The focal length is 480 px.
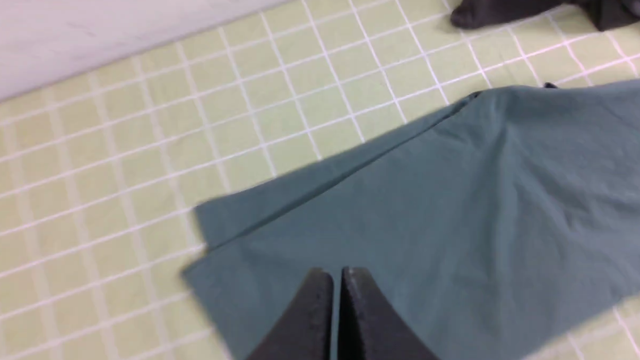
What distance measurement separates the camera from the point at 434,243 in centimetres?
44.1

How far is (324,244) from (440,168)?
0.133m

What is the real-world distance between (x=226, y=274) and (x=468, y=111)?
28.4cm

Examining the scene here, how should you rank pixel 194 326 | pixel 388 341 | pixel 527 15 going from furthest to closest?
pixel 527 15 > pixel 194 326 > pixel 388 341

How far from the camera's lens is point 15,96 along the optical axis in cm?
52.9

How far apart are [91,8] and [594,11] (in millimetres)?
516

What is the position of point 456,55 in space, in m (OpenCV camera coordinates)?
(0.145, -0.132, 0.508)

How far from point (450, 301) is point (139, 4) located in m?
0.413

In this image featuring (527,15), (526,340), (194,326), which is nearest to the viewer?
(526,340)

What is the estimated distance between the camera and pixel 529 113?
1.527 ft

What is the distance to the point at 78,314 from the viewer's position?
17.72 inches

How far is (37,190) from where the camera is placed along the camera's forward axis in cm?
49.2

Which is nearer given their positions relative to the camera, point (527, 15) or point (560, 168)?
point (560, 168)

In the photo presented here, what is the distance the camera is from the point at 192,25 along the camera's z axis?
21.07 inches

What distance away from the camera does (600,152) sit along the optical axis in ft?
1.389

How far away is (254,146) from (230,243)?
0.102m

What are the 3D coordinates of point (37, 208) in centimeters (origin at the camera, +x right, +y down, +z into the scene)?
(-28.3, 2.8, 48.6)

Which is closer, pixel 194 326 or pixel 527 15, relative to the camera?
pixel 194 326

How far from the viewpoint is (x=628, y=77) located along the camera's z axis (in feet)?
1.601

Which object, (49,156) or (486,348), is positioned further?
(49,156)

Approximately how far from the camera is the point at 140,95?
1.702ft

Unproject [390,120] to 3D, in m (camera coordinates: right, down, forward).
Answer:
(0.072, -0.060, 0.488)

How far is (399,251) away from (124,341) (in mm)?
263
